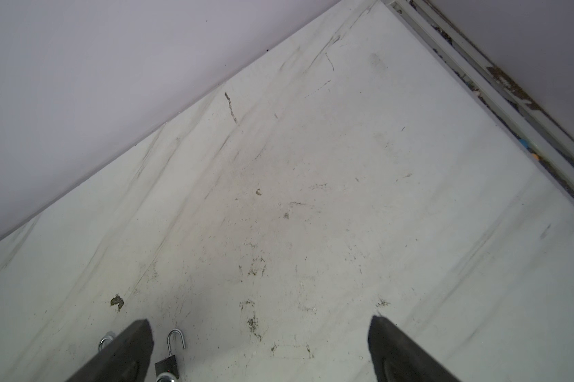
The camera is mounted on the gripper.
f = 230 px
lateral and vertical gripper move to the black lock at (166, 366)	12.3 cm to the left, 25.2 cm down.
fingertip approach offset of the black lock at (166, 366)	12.7 cm.
